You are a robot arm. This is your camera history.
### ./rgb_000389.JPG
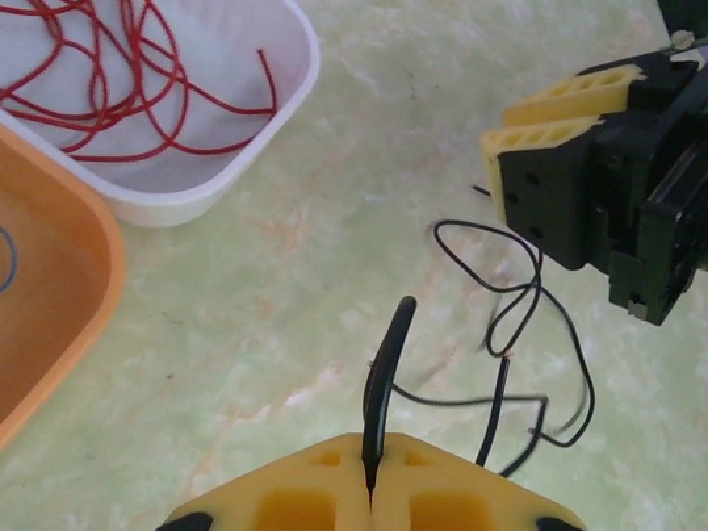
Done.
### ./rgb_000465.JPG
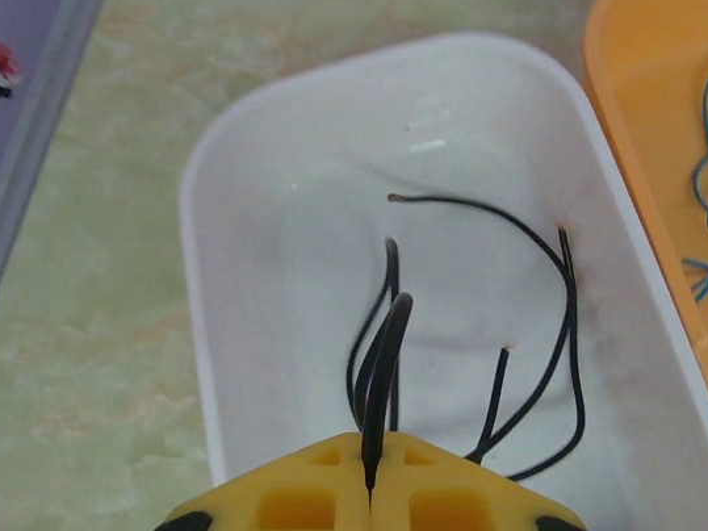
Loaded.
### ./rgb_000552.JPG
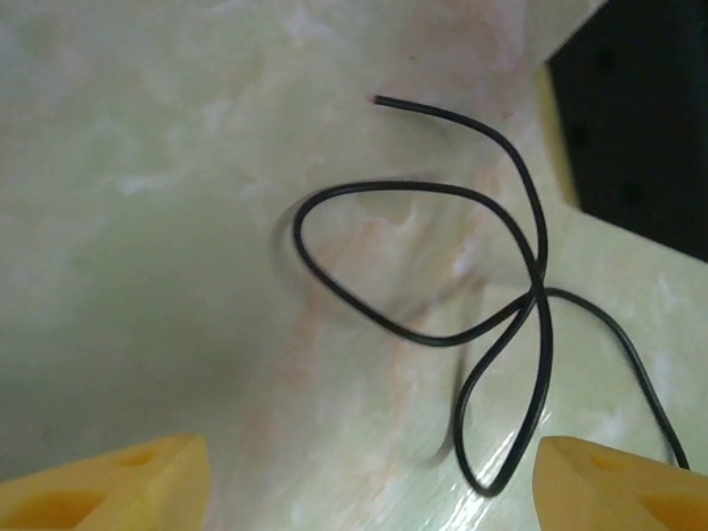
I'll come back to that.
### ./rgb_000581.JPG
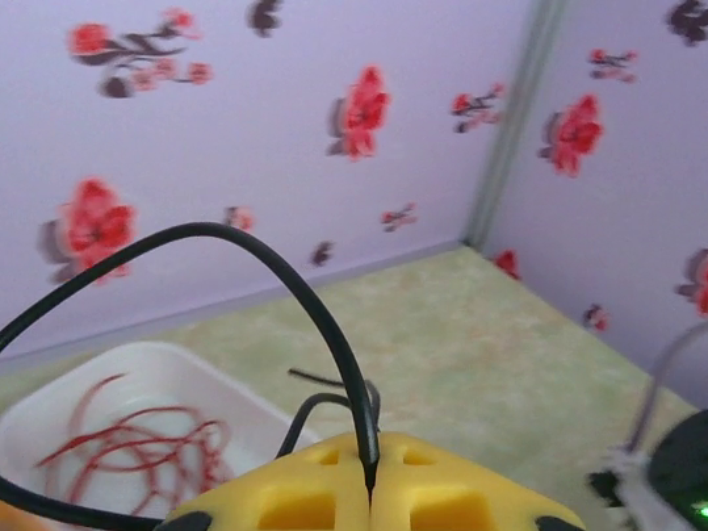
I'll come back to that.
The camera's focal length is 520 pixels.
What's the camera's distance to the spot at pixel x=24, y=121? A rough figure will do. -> 17 inches
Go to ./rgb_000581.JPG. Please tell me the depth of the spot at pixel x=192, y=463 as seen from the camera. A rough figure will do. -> 17 inches
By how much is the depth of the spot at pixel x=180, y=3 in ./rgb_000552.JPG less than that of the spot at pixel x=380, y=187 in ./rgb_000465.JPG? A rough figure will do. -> 3 inches
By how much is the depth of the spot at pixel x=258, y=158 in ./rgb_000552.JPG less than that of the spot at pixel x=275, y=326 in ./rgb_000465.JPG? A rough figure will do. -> 3 inches
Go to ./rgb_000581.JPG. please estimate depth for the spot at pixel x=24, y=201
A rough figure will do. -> 18 inches
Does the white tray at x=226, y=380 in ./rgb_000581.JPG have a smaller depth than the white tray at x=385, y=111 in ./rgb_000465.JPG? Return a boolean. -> false
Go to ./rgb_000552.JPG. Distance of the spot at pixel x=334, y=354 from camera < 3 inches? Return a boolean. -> false
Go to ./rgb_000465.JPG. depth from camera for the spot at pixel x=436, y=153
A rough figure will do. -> 10 inches
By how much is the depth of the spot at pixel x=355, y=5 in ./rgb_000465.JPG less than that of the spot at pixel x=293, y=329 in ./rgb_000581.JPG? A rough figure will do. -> 13 inches
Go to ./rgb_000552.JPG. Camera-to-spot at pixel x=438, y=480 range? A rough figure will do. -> 6 inches
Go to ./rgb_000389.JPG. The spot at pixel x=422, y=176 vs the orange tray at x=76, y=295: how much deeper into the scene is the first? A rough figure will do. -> 4 inches
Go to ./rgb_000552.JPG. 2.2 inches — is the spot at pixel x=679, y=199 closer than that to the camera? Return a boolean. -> false
